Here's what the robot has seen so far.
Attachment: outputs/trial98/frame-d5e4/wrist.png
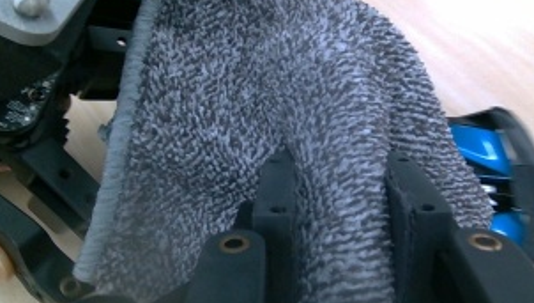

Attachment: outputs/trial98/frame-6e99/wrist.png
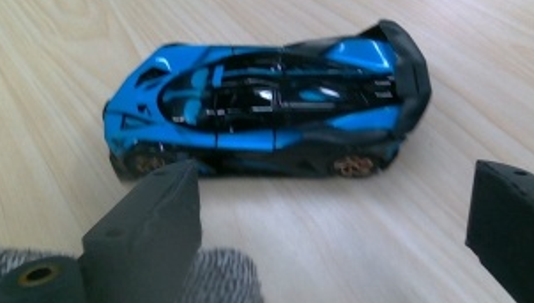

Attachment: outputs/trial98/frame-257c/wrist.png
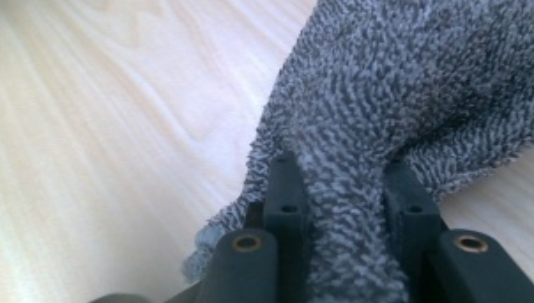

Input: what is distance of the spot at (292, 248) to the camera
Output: Approximately 7.4 cm.
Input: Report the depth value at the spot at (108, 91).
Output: About 20.0 cm.
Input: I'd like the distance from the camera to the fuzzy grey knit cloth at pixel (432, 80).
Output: Roughly 8.7 cm from the viewpoint.
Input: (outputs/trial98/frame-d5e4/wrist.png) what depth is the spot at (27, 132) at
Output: It's roughly 11.8 cm from the lens.
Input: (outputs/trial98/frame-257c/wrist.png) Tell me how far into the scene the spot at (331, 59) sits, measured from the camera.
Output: Approximately 9.6 cm.
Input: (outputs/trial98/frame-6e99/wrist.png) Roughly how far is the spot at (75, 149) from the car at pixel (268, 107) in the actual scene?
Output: ~10.7 cm
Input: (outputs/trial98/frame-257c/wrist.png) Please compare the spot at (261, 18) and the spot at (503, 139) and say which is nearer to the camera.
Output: Should be the spot at (503, 139).
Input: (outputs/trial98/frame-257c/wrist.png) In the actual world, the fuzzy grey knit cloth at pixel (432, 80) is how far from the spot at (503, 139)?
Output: 2.8 cm or so.
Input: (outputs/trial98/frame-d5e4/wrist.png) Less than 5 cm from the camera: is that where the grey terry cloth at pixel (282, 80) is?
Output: Nope
